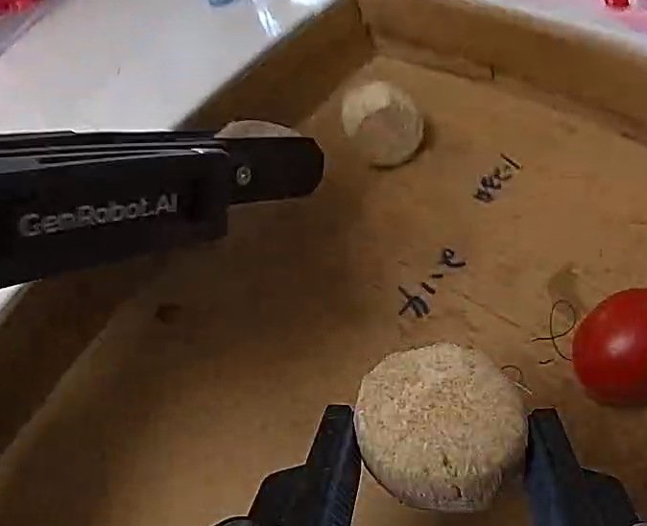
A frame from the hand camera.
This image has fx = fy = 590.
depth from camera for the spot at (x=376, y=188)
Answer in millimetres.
~219 mm
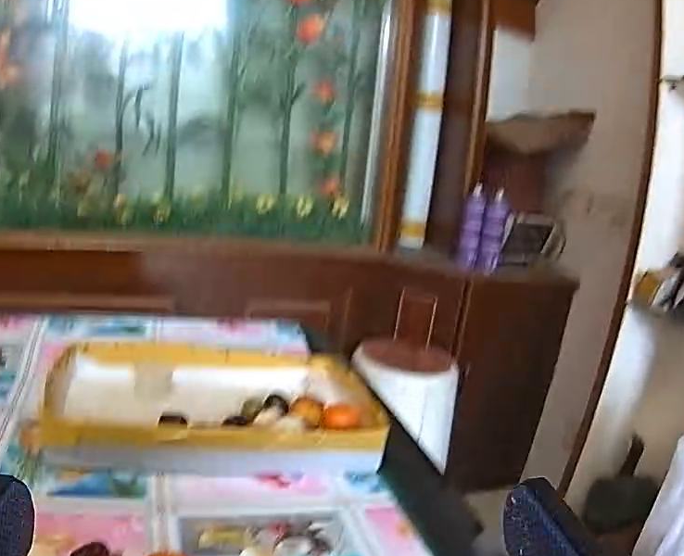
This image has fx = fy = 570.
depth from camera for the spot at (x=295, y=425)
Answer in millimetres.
~488 mm
